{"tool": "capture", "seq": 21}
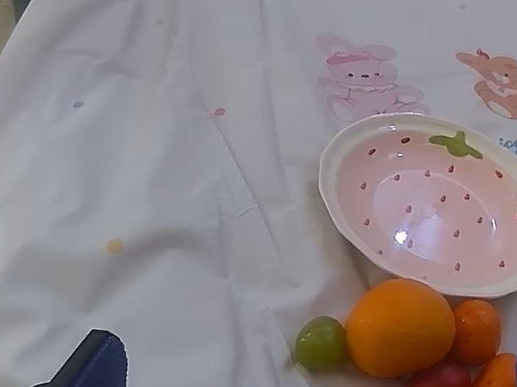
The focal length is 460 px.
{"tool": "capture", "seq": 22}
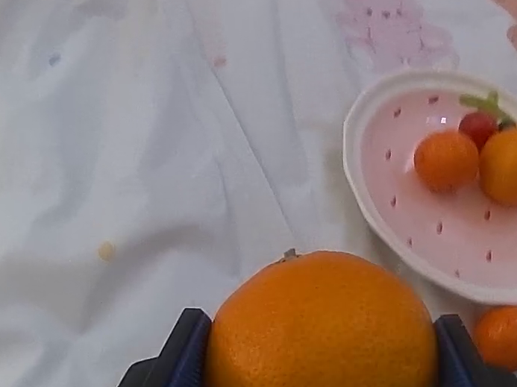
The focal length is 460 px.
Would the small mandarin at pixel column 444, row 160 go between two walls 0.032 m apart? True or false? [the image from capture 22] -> False.
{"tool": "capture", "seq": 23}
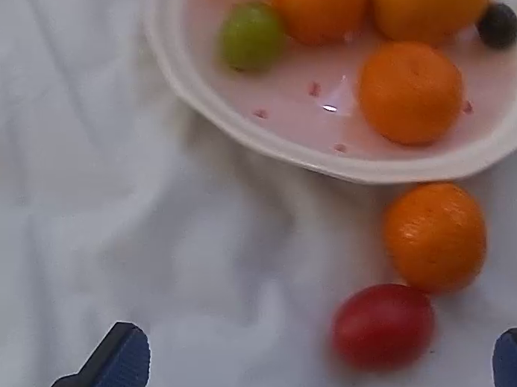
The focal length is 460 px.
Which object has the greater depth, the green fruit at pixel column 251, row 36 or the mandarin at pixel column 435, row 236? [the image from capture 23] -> green fruit
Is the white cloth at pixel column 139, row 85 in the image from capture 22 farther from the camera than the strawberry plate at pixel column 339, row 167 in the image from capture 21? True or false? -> False.
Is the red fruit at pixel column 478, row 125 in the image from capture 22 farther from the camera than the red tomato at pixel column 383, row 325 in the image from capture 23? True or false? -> True.
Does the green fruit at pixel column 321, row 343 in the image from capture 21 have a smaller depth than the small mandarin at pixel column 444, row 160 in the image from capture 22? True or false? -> True.
